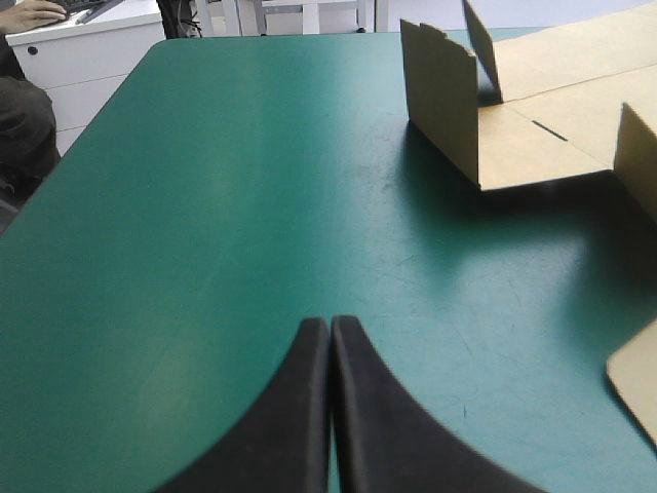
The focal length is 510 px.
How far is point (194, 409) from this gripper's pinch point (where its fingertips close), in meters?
0.212

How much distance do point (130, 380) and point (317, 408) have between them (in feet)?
0.900

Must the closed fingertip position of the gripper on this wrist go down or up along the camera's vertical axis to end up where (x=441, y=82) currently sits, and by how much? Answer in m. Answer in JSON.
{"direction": "up", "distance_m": 0.151}

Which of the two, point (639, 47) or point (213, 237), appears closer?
point (213, 237)

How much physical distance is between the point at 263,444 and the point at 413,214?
366mm

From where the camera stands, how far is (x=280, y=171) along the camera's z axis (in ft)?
1.573

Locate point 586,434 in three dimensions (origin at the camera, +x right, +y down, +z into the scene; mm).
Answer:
(143, 116, 279)

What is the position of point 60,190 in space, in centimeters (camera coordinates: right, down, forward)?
(-24.2, -2.8, 47.0)

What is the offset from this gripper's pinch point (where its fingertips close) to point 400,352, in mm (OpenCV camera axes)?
(47, 52, 203)

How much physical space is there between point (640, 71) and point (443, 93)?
307 millimetres

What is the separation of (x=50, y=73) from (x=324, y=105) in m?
1.023

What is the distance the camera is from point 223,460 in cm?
6.6

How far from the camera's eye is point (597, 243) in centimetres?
38.9

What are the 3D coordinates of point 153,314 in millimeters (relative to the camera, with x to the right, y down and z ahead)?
(-119, 65, 355)

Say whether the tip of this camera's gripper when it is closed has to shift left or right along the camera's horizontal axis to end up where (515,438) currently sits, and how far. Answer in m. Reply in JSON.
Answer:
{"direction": "right", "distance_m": 0.103}

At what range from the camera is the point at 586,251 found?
1.258ft

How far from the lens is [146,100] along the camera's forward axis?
599 millimetres

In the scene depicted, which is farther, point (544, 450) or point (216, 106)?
point (216, 106)

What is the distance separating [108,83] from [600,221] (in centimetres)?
127.2

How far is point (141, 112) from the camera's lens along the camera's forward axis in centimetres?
57.8

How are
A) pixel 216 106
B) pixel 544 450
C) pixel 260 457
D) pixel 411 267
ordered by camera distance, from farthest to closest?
pixel 216 106 → pixel 411 267 → pixel 544 450 → pixel 260 457

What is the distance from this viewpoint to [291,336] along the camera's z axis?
336 millimetres

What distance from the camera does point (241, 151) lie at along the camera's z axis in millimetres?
508

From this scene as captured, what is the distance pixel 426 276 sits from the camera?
1.216 feet

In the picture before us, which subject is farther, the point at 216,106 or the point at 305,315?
the point at 216,106

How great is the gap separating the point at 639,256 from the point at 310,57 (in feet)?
1.497

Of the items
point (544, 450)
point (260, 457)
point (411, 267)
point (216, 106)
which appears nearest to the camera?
point (260, 457)
